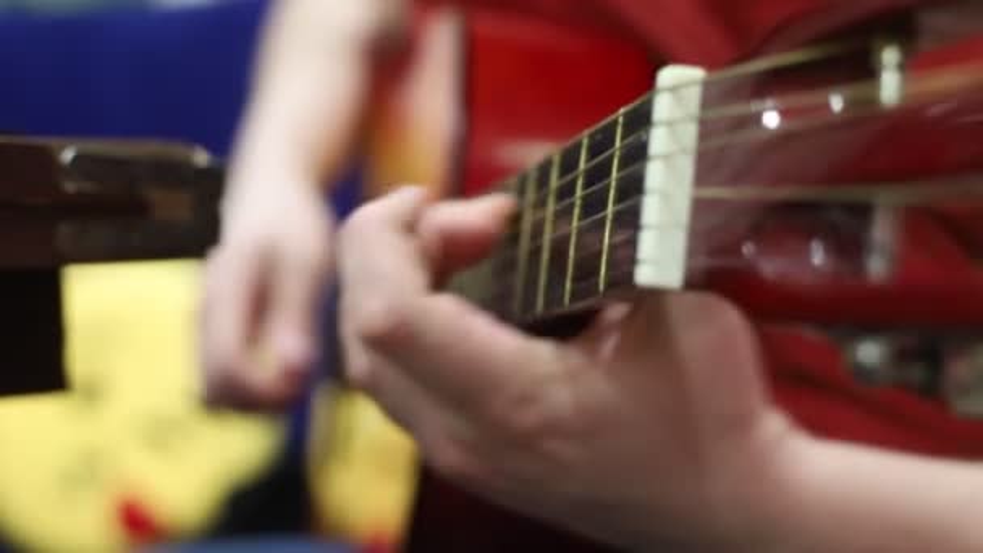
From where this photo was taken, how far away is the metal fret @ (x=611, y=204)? ~45.3 cm
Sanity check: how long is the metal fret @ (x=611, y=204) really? ~4.5 cm
